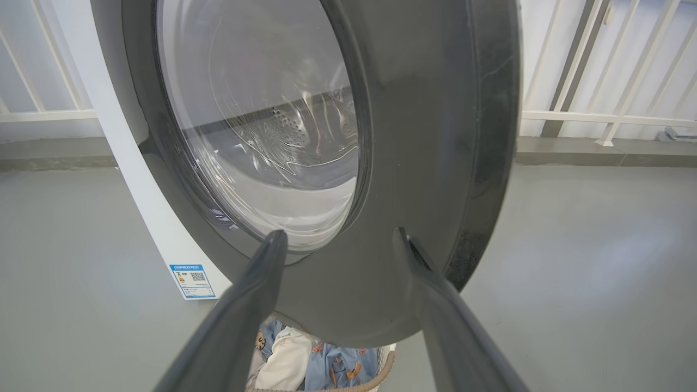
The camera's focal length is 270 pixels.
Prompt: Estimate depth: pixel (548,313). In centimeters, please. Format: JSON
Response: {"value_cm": 59.9}

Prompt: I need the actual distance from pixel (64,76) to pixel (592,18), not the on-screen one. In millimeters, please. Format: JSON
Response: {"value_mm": 2276}

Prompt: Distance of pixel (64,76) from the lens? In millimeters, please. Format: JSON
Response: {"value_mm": 1051}

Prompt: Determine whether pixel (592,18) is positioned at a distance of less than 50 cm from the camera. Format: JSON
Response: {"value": false}

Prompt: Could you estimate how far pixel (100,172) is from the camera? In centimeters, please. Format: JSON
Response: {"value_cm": 116.2}

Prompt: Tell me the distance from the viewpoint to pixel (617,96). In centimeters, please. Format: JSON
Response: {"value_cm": 128.3}

